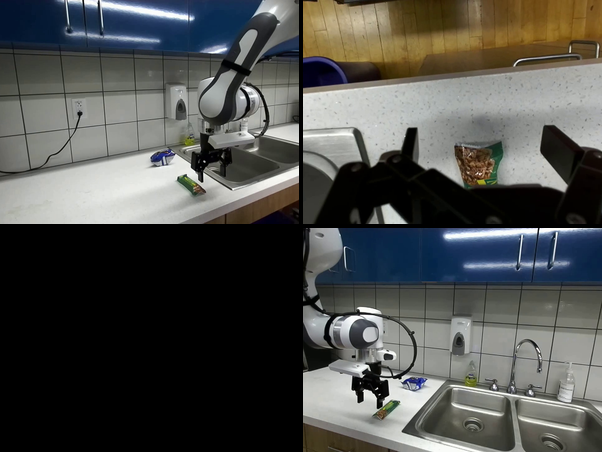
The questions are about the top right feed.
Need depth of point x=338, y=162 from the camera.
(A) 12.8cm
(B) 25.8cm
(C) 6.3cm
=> B
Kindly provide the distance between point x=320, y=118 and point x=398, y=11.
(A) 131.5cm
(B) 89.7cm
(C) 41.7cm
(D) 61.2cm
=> B
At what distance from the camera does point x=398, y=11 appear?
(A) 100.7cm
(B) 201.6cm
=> A
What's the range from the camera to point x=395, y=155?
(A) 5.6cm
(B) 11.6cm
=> B
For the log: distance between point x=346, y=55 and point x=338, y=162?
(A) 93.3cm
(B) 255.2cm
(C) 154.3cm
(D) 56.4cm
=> A
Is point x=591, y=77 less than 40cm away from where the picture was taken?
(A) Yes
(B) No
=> A
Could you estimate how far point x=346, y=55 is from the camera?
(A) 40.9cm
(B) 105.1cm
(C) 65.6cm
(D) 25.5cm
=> B
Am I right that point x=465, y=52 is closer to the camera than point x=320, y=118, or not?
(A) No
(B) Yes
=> A
